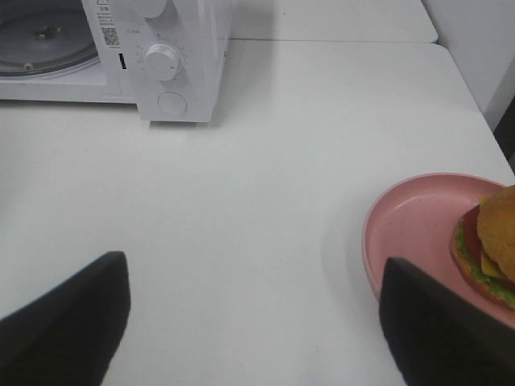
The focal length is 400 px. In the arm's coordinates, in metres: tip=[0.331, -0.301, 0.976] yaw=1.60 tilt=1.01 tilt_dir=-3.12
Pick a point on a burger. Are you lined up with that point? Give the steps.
Burger: pixel (484, 237)
Going straight down, the gripper lands: below the picture
Offset right in the picture ≈ 0.196 m
Offset up in the picture ≈ 0.115 m
Picture right, in the arm's axes = (cos(yaw), sin(yaw)) = (cos(1.60), sin(1.60)) = (-0.029, 1.000)
Picture up, in the arm's axes = (-sin(yaw), cos(yaw)) = (-1.000, -0.029)
Move = offset right × picture right + offset up × picture up = 0.196 × (-0.029, 1.000) + 0.115 × (-1.000, -0.029) = (-0.121, 0.193) m
Goal = tip + move = (0.331, -0.301) + (-0.121, 0.193) = (0.210, -0.108) m
Distance to move = √((-0.121)² + 0.193²) = 0.228 m
Lined up (within 0.02 m)? 0.228 ≥ 0.02, so no
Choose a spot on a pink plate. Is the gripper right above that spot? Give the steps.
Pink plate: pixel (410, 223)
Going straight down, the gripper lands: below the picture
Offset right in the picture ≈ 0.164 m
Offset up in the picture ≈ 0.161 m
Picture right, in the arm's axes = (cos(yaw), sin(yaw)) = (cos(1.60), sin(1.60)) = (-0.029, 1.000)
Picture up, in the arm's axes = (-sin(yaw), cos(yaw)) = (-1.000, -0.029)
Move = offset right × picture right + offset up × picture up = 0.164 × (-0.029, 1.000) + 0.161 × (-1.000, -0.029) = (-0.166, 0.159) m
Goal = tip + move = (0.331, -0.301) + (-0.166, 0.159) = (0.165, -0.142) m
Distance to move = √((-0.166)² + 0.159²) = 0.230 m
Lined up (within 0.02 m)? 0.230 ≥ 0.02, so no
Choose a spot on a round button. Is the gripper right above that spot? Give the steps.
Round button: pixel (172, 104)
Going straight down, the gripper lands: below the picture
Offset right in the picture ≈ -0.096 m
Offset up in the picture ≈ 0.330 m
Picture right, in the arm's axes = (cos(yaw), sin(yaw)) = (cos(1.60), sin(1.60)) = (-0.029, 1.000)
Picture up, in the arm's axes = (-sin(yaw), cos(yaw)) = (-1.000, -0.029)
Move = offset right × picture right + offset up × picture up = -0.096 × (-0.029, 1.000) + 0.330 × (-1.000, -0.029) = (-0.327, -0.106) m
Goal = tip + move = (0.331, -0.301) + (-0.327, -0.106) = (0.004, -0.407) m
Distance to move = √((-0.327)² + (-0.106)²) = 0.344 m
Lined up (within 0.02 m)? 0.344 ≥ 0.02, so no
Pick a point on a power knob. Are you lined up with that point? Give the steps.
Power knob: pixel (162, 59)
Going straight down, the gripper lands: below the picture
Offset right in the picture ≈ -0.096 m
Offset up in the picture ≈ 0.319 m
Picture right, in the arm's axes = (cos(yaw), sin(yaw)) = (cos(1.60), sin(1.60)) = (-0.029, 1.000)
Picture up, in the arm's axes = (-sin(yaw), cos(yaw)) = (-1.000, -0.029)
Move = offset right × picture right + offset up × picture up = -0.096 × (-0.029, 1.000) + 0.319 × (-1.000, -0.029) = (-0.316, -0.105) m
Goal = tip + move = (0.331, -0.301) + (-0.316, -0.105) = (0.015, -0.406) m
Distance to move = √((-0.316)² + (-0.105)²) = 0.333 m
Lined up (within 0.02 m)? 0.333 ≥ 0.02, so no
